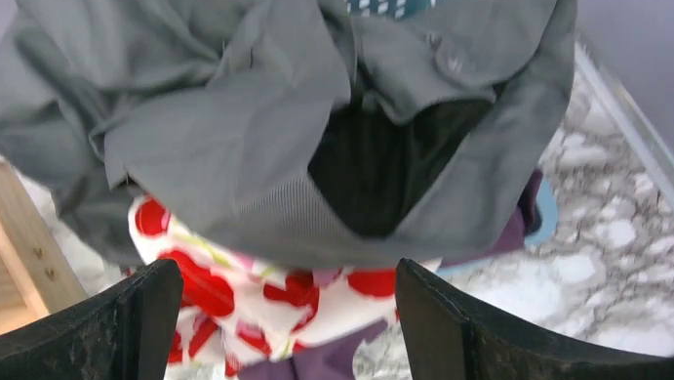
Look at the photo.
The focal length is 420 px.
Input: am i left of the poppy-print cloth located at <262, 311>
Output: no
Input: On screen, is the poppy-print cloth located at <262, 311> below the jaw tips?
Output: yes
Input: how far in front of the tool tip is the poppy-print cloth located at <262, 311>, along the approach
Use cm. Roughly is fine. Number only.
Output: 3
